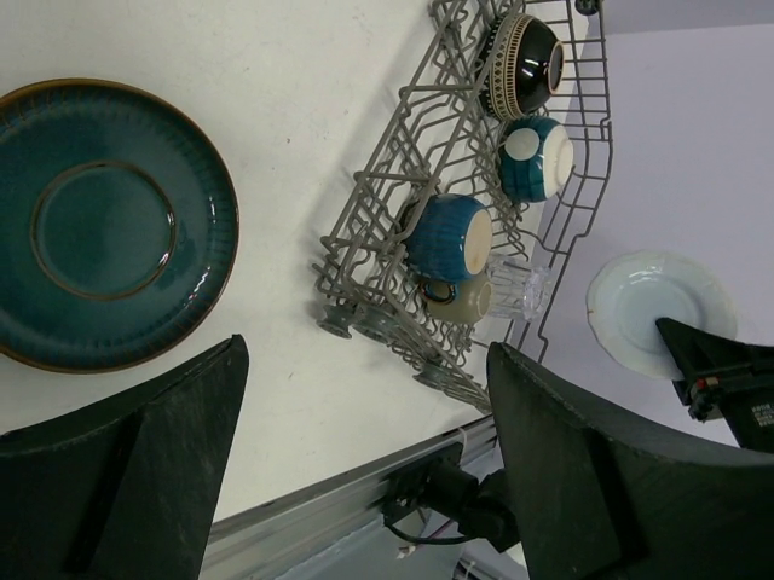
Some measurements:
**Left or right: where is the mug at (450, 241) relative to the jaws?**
right

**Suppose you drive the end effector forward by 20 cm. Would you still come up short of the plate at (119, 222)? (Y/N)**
N

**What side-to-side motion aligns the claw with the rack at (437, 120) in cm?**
right by 5.2 cm

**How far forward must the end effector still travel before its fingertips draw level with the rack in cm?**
roughly 34.7 cm

